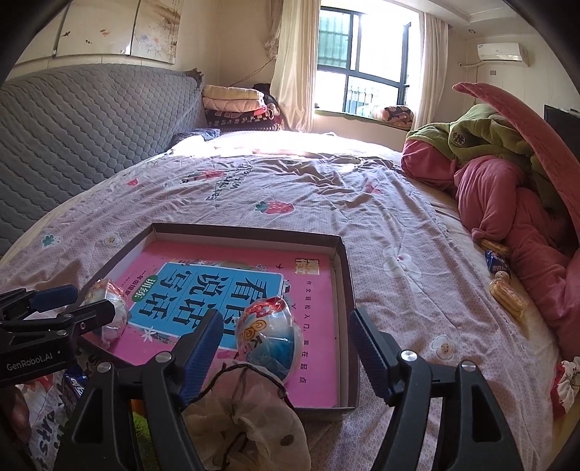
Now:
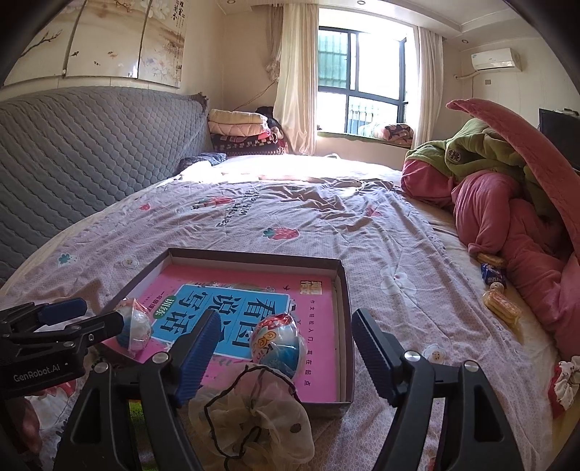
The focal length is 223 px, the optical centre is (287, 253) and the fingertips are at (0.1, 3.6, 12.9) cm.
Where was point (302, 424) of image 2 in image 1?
[294, 435]
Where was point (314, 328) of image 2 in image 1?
[311, 313]
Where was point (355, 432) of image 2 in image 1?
[358, 438]
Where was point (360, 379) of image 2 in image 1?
[363, 375]
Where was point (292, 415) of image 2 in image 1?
[283, 422]
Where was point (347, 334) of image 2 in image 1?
[349, 323]
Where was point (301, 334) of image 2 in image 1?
[296, 322]
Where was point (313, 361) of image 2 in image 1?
[309, 353]
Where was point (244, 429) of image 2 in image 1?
[227, 436]
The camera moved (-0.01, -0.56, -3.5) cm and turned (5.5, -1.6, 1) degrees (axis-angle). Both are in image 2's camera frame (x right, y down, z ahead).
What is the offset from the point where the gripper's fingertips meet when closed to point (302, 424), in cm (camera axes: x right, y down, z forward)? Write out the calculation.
Match in image 1: (294, 435)
Lens distortion: too large to triangulate
Estimated depth ≈ 11.3 cm
Right of the camera ≈ 0.9 cm
Down from the camera ≈ 11.1 cm
From the fingertips = (right, down, depth) − fingertips = (0.9, 11.1, 11.3) − (0.1, 3.6, 12.9) = (0.8, 7.5, -1.6) cm
Between the fingers? no
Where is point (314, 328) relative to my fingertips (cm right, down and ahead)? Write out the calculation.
Match in image 1: (311, 313)
Lens distortion: small
Without the rotation = (311, 313) rotated by (-5.5, 1.6, -1) degrees = (319, 336)
Shift in y = 336 − 328 = 8 px, too small to triangulate
Estimated depth ≈ 24.7 cm
Right of the camera ≈ 3.1 cm
Down from the camera ≈ 8.6 cm
From the fingertips = (right, down, depth) − fingertips = (3.1, 8.6, 24.7) − (0.1, 3.6, 12.9) = (3.0, 5.0, 11.8) cm
Between the fingers? no
